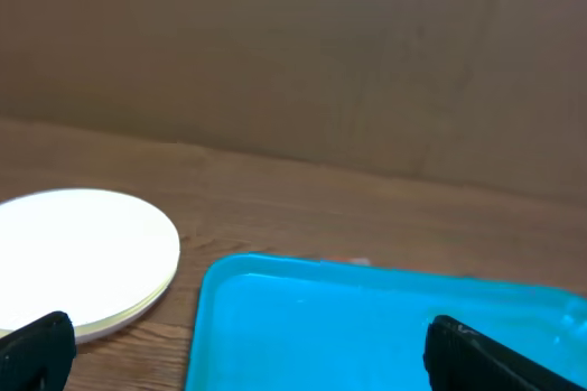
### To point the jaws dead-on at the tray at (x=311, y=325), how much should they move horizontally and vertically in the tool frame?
Right by 54 mm and down by 162 mm.

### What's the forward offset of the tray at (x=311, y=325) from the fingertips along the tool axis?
About 165 mm.

